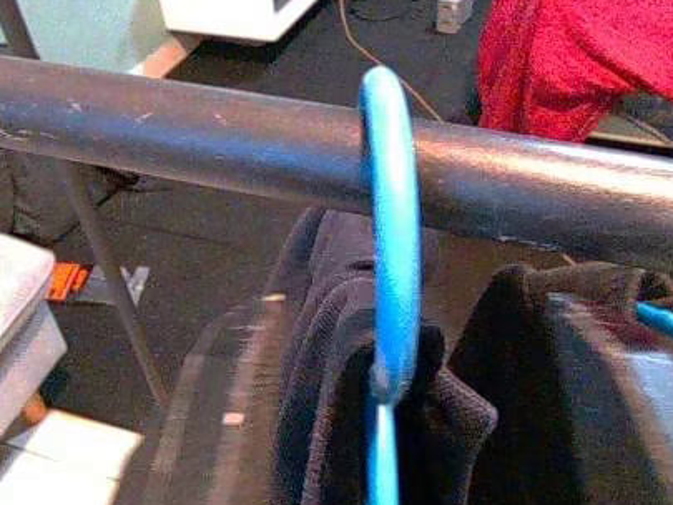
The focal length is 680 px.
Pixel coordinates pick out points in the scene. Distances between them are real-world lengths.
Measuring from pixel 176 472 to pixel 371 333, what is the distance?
0.034 m

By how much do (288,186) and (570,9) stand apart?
1.199 m

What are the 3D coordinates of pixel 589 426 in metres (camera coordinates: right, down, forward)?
(0.030, 0.021, 0.080)

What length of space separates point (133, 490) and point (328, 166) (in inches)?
2.22

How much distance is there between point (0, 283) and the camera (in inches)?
36.59

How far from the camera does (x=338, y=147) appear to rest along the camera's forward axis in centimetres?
10.6

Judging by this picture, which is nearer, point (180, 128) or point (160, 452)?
point (160, 452)

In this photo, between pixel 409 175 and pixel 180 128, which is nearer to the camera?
pixel 409 175

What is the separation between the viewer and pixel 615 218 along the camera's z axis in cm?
10.1

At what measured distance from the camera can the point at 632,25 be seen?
1122mm

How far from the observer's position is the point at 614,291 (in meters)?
0.099

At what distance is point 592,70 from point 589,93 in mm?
40

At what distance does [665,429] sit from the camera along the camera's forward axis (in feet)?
0.220

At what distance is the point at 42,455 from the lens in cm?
116.4

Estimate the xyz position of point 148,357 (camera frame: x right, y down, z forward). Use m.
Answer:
(-0.207, 0.116, 0.754)

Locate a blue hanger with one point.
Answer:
(389, 220)

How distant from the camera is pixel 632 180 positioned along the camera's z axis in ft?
0.326

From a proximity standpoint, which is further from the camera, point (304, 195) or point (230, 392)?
point (304, 195)
